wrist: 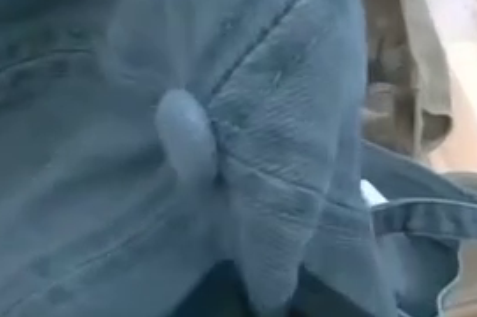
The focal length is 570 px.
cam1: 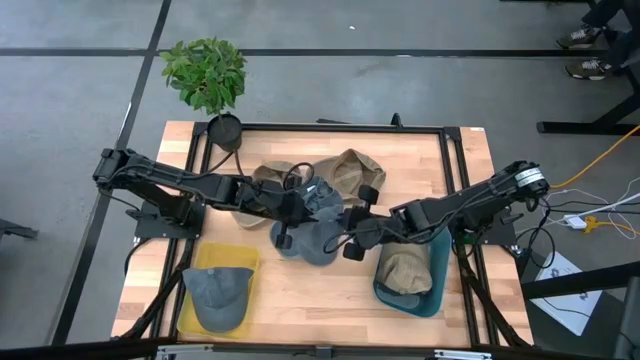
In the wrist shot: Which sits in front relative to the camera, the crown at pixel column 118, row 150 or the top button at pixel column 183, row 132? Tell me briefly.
The top button is in front.
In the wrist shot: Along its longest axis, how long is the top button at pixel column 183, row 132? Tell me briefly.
I'd guess 1.7 cm.
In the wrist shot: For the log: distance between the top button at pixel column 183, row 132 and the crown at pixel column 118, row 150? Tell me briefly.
About 2.7 cm apart.
